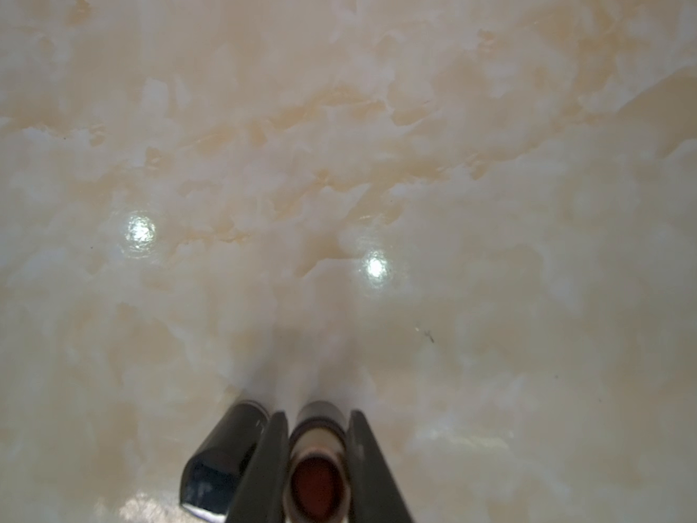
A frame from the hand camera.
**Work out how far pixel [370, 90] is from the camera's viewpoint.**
148 millimetres.

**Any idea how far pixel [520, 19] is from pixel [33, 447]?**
264 millimetres.

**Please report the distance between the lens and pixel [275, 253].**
146 millimetres.

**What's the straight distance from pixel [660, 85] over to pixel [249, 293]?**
183 millimetres.

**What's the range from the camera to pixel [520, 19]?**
149 millimetres.

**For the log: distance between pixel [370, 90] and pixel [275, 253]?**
76 millimetres.

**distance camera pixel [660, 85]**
149 millimetres.

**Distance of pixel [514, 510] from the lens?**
145 millimetres.

